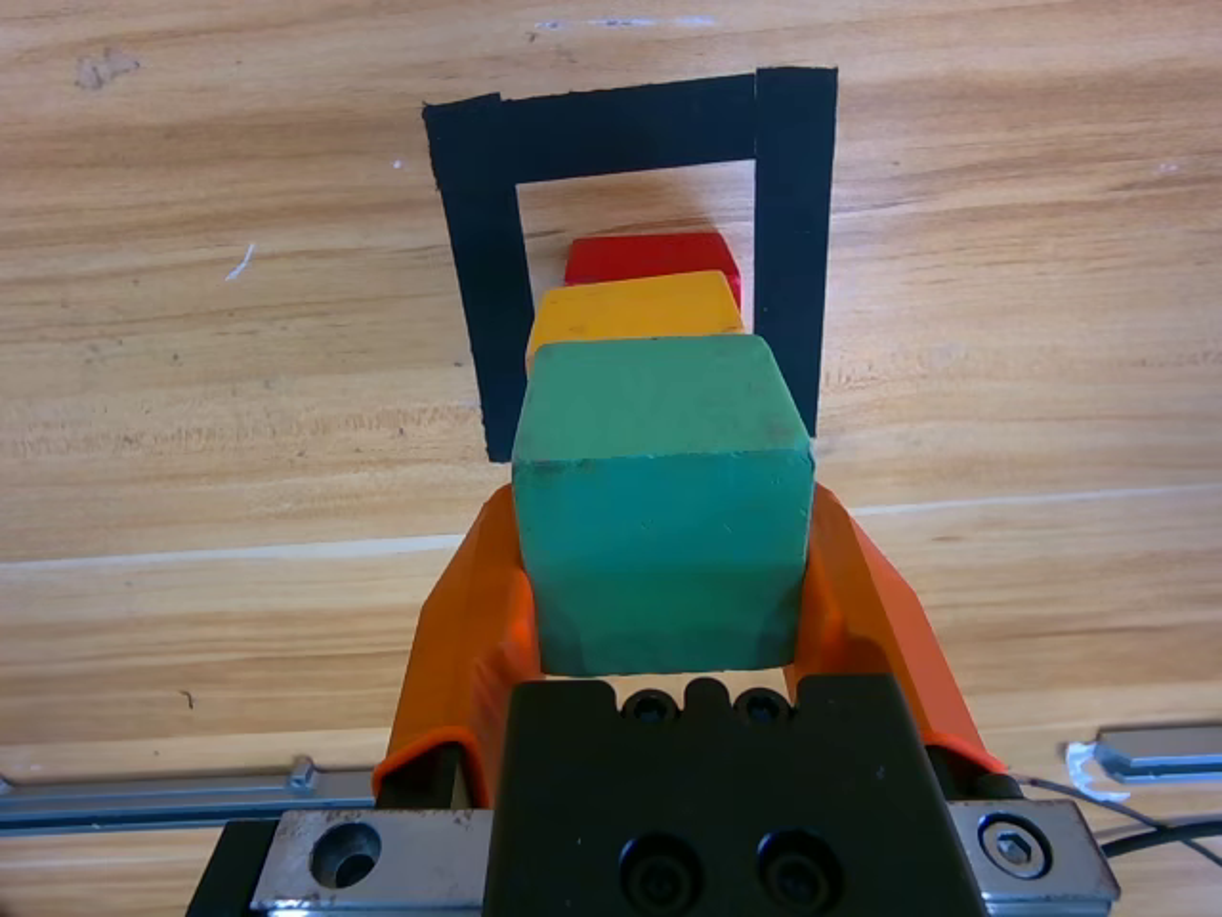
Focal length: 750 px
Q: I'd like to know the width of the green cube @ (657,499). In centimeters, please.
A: 4.2cm
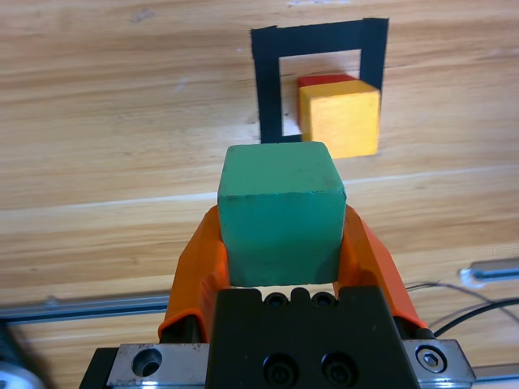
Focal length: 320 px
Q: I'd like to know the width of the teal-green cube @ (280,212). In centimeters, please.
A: 4.2cm
